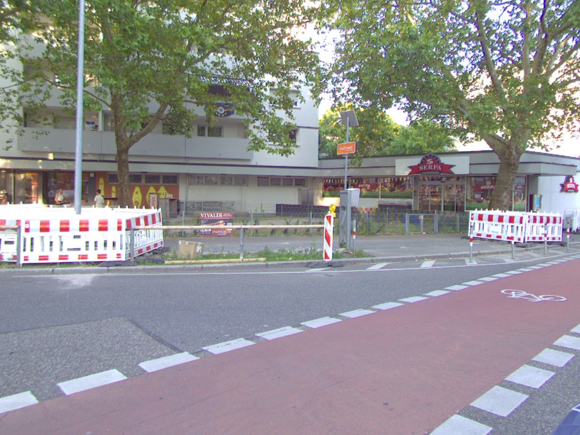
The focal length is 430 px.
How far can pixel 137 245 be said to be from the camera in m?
9.82

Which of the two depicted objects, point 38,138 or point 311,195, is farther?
point 311,195

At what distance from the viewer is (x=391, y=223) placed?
73.1ft

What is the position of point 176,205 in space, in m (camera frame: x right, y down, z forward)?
(-6.59, -0.65, 24.13)

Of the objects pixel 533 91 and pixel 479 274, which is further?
pixel 533 91

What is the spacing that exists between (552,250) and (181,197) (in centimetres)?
2123

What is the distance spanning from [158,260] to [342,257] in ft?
14.6

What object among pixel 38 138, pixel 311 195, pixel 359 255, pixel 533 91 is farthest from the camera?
pixel 311 195

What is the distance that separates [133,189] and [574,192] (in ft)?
97.7

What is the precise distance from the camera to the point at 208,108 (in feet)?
81.1

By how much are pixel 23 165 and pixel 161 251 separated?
17.8m

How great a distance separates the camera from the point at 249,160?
100 ft

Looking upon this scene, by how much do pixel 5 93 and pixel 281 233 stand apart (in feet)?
53.2

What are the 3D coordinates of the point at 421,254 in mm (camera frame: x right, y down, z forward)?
(3514, 931, 12042)

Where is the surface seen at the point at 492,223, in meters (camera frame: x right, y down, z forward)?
(8.12, 0.20, 18.36)

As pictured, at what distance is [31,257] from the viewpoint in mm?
8486

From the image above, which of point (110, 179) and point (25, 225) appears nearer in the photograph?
point (25, 225)

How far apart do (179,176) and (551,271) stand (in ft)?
76.2

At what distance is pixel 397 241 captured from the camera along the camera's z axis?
1491cm

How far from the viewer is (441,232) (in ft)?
61.8

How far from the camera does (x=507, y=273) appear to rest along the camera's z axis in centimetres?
940

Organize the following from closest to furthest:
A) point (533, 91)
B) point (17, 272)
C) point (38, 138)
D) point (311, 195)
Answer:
1. point (17, 272)
2. point (533, 91)
3. point (38, 138)
4. point (311, 195)

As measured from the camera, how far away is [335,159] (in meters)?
32.4
